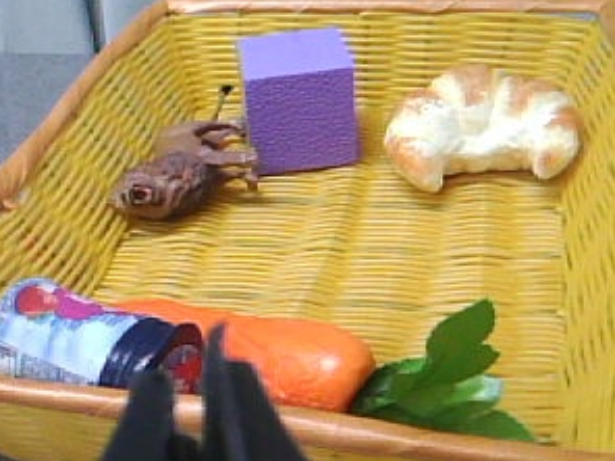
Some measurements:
**How far does the camera sit from the purple block? I need it in mm.**
approximately 540mm

**How broad is the purple block? I need it in mm.**
approximately 58mm

**How far back from the lens is the yellow basket? I need it in mm.**
approximately 444mm

